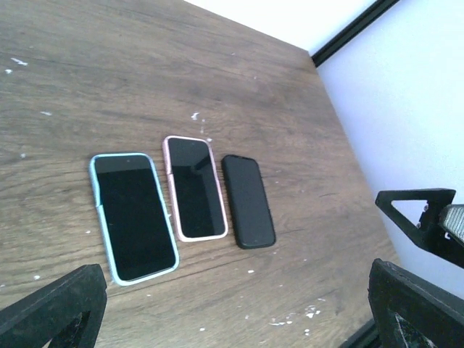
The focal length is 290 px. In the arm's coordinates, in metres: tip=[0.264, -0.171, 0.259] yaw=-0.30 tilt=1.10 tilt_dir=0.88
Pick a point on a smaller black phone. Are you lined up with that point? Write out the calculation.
Smaller black phone: at (251, 219)
Spot straight below the gripper: (79, 321)
Gap right in the picture ~ 0.206 m
Gap up in the picture ~ 0.147 m
Picture right, in the arm's axes = (cos(yaw), sin(yaw)) = (cos(-0.30), sin(-0.30)) = (0.955, -0.296)
Picture up, in the arm's axes = (-sin(yaw), cos(yaw)) = (0.296, 0.955)
Move = gap right * picture right + gap up * picture up = 0.206 * (0.955, -0.296) + 0.147 * (0.296, 0.955) = (0.240, 0.079) m
Goal = tip + move = (0.264, -0.171) + (0.240, 0.079) = (0.504, -0.092) m
Length of the move = sqrt(0.240**2 + 0.079**2) = 0.253 m
Lined up (within 0.02 m)? 0.253 >= 0.02, so no
